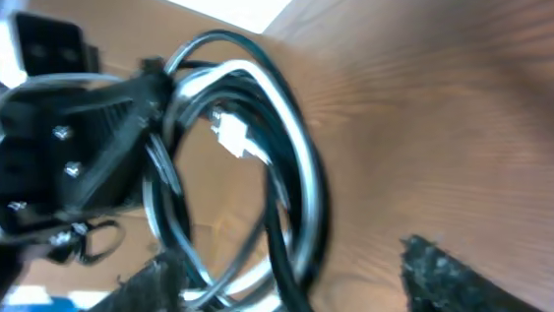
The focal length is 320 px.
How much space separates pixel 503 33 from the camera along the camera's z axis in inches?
9.67

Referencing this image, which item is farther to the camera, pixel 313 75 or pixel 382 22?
pixel 313 75

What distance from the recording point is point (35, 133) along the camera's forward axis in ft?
0.564

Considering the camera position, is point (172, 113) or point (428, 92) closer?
point (172, 113)

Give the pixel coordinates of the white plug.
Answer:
(230, 134)

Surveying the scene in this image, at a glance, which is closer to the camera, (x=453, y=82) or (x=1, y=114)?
(x=1, y=114)

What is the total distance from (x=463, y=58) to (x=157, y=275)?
29.9cm

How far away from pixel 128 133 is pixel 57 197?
5.9 centimetres

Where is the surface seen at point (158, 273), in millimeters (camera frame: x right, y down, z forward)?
(-29, 29, 80)

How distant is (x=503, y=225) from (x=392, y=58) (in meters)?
0.222

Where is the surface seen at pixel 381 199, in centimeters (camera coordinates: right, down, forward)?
(11.1, 4.6, 33.7)

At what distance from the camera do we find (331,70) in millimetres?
502

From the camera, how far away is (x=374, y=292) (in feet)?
1.042

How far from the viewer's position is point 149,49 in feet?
2.836

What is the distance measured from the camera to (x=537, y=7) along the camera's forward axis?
22.6 cm

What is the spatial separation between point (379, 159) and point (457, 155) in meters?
0.096

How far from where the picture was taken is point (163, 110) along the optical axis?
6.16 inches

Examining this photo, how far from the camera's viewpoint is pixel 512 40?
0.780 ft
